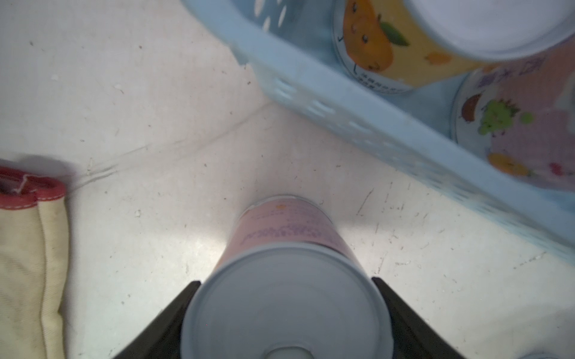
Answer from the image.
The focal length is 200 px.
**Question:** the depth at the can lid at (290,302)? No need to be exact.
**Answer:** 3 inches

